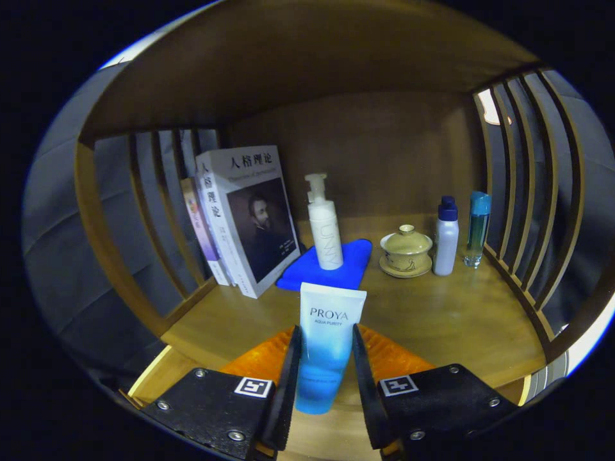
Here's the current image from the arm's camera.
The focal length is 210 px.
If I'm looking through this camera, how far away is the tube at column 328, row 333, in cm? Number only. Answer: 12.6
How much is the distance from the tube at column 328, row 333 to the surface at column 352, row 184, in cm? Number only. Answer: 31.5
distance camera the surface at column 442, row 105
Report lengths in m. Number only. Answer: 0.249
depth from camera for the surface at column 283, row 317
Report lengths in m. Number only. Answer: 0.265
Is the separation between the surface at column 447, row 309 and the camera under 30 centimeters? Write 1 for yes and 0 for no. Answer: 1
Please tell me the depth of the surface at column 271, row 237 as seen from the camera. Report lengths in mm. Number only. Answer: 367
